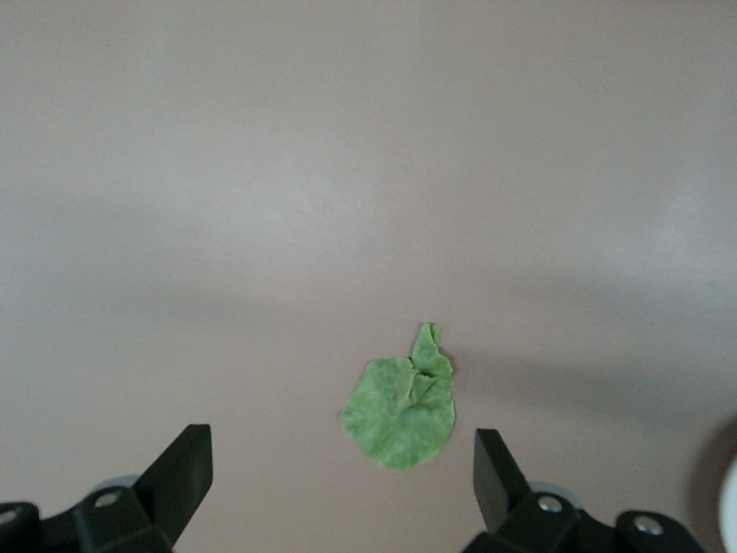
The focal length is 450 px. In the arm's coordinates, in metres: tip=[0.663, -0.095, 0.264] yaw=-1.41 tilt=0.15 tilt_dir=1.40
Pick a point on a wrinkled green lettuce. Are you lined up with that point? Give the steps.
Wrinkled green lettuce: at (397, 415)
Going straight down, the gripper lands at: (400, 335)
Error right in the image ≈ -0.004 m
Error up in the image ≈ -0.078 m
Image right, in the arm's axes = (cos(yaw), sin(yaw)) = (cos(-1.41), sin(-1.41)) = (0.160, -0.987)
Image up, in the arm's axes = (-sin(yaw), cos(yaw)) = (0.987, 0.160)
Move = error right × image right + error up × image up = -0.004 × (0.160, -0.987) + (-0.078) × (0.987, 0.160) = (-0.078, -0.009) m
Goal = tip + move = (0.663, -0.095) + (-0.078, -0.009) = (0.585, -0.104) m
Length of the move = √((-0.078)² + (-0.009)²) = 0.079 m
Lined up (within 0.02 m)? 0.079 ≥ 0.02, so no
